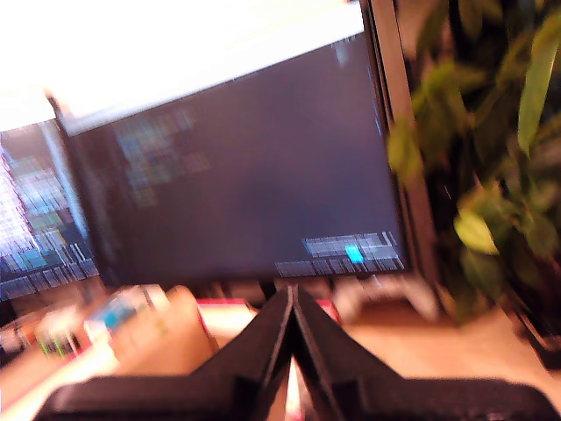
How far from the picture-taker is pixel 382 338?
56.1cm

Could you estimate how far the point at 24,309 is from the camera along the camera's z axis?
924mm

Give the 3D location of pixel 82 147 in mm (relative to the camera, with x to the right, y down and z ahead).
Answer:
(-339, -105, 670)

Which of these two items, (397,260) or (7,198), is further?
(7,198)

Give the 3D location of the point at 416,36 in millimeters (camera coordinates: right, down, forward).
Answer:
(175, -232, 534)

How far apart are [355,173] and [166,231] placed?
327mm

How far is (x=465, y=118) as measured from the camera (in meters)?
0.498

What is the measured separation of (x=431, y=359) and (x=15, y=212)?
30.47 inches

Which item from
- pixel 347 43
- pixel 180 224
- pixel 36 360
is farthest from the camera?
pixel 36 360

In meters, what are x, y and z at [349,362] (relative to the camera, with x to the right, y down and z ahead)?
(0.013, 0.032, 0.083)

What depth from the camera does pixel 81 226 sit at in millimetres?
791

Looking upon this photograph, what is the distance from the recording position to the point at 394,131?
0.452 meters

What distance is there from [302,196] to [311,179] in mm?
26

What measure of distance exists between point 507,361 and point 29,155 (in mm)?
837

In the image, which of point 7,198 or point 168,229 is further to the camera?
point 7,198

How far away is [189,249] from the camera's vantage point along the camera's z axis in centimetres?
62.5

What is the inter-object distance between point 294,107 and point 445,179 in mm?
230

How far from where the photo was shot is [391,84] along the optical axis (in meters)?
0.454

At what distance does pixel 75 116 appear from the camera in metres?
0.658

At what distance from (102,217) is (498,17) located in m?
0.673

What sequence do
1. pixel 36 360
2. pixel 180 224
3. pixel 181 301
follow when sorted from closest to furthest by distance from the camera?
pixel 181 301 < pixel 180 224 < pixel 36 360

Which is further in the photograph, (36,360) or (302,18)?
(36,360)

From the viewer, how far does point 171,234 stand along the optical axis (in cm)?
63.4
